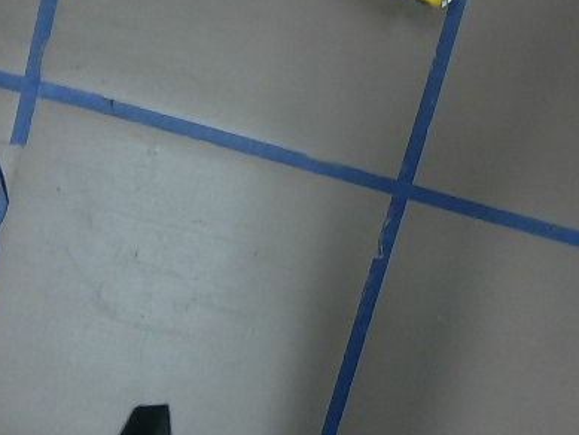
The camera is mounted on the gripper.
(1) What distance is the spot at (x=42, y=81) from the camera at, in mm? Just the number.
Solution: 432
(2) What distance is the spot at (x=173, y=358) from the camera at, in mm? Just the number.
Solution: 461
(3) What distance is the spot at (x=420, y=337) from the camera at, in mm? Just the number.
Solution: 454
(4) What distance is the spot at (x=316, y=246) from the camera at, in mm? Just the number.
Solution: 446
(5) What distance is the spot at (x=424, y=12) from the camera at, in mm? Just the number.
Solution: 419
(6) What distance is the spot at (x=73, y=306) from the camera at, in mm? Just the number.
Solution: 457
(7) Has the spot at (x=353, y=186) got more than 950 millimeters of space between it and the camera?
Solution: no
